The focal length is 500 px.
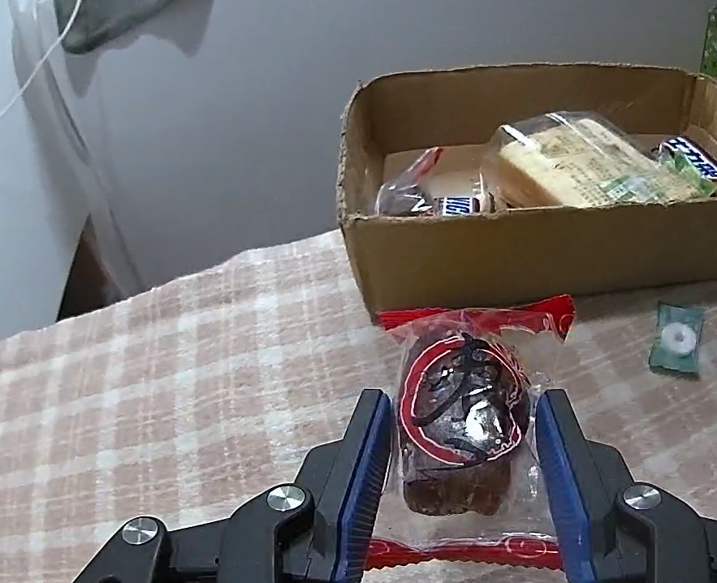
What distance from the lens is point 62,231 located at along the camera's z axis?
1.901ft

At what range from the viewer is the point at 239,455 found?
0.211 m

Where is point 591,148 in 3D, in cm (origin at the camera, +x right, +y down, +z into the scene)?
(13.2, -8.3, 25.8)

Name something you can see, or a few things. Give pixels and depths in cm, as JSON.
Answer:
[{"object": "dark cake", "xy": [462, 425], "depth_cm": 11.0}]

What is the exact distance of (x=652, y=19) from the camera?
0.649 m

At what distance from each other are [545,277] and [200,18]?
1.808 feet

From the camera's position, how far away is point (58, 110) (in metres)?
0.559

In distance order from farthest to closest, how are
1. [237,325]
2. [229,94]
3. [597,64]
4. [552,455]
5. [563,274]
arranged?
[229,94], [597,64], [237,325], [563,274], [552,455]

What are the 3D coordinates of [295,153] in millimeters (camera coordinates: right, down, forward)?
(-95, -196, 700)

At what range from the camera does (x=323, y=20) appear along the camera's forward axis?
58.4 centimetres

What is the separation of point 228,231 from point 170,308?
19.31 inches

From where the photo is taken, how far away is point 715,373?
18.8 centimetres

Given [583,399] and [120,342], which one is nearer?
[583,399]

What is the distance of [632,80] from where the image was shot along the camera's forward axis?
0.998ft

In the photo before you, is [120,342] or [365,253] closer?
[365,253]

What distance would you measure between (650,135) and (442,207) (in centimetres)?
20.1

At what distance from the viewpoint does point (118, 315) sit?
28.9cm

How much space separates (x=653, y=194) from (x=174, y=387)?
0.272 metres
